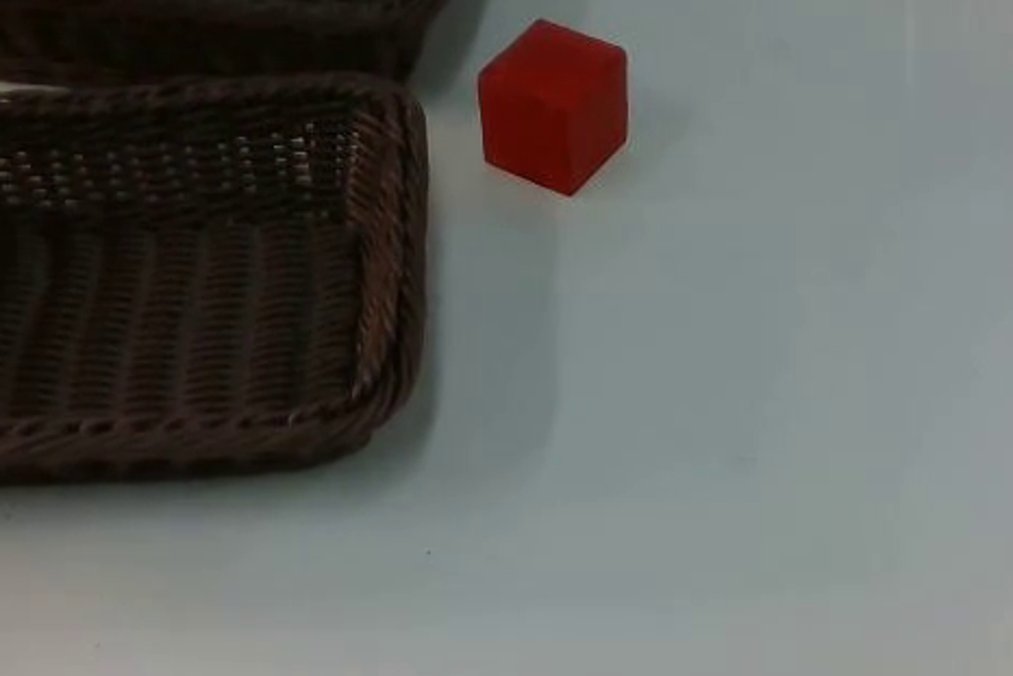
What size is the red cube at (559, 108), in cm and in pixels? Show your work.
Actual size ≈ 7.4 cm
Edges: (478, 79), (627, 133)
Size in pixels = √((627 - 478)² + (133 - 79)²) = 158 px
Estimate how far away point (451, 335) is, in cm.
54.0
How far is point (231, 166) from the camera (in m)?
0.560
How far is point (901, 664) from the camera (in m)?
0.433
